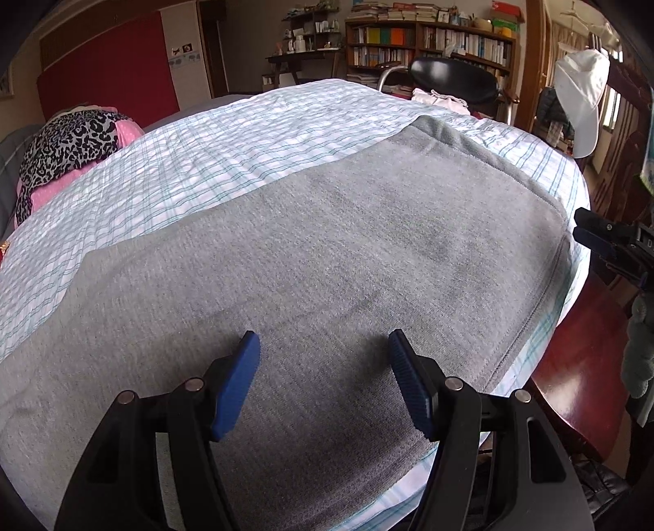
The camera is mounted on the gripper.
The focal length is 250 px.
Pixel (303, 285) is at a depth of 15 cm.
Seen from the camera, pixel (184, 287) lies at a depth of 15 cm.
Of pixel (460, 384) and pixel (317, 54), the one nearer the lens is pixel (460, 384).
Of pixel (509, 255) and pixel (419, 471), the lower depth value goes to pixel (419, 471).
